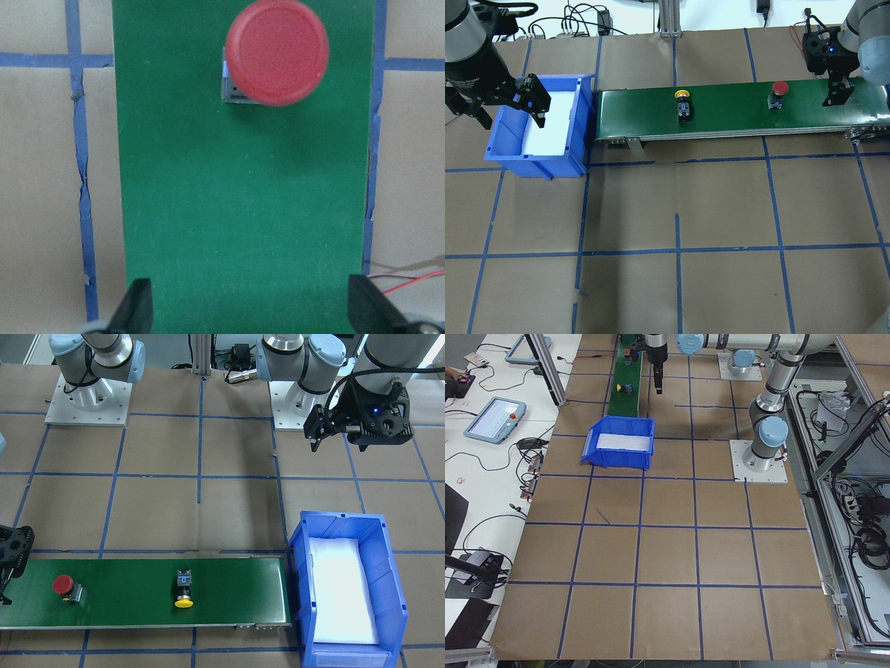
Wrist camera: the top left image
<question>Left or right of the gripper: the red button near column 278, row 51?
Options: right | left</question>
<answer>right</answer>
